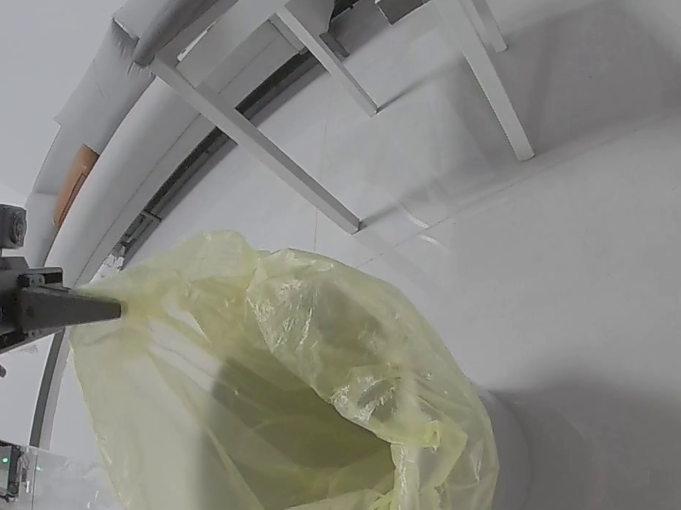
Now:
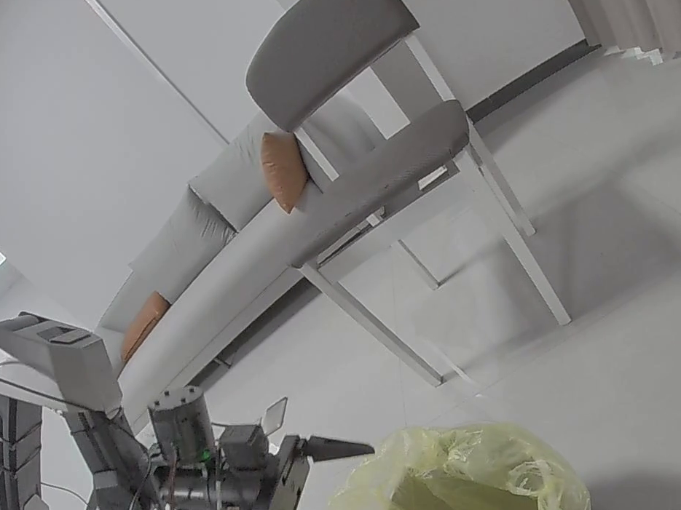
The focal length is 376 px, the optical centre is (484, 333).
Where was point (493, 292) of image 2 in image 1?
[441, 116]
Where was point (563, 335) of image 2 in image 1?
[522, 172]
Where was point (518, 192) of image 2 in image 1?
[492, 3]
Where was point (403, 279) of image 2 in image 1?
[340, 106]
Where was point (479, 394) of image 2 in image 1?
[402, 244]
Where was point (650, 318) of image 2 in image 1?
[647, 162]
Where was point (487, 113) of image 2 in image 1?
out of view
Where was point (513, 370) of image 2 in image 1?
[448, 215]
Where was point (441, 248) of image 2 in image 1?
[388, 71]
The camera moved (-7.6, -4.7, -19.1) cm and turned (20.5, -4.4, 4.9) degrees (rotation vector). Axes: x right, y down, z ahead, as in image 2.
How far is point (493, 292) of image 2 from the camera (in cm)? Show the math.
In image 1: (441, 116)
Lens distortion: too large to triangulate
Estimated depth: about 97.5 cm
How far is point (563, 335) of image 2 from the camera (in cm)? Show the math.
In image 1: (522, 172)
Lens distortion: too large to triangulate
Estimated depth: about 76.7 cm
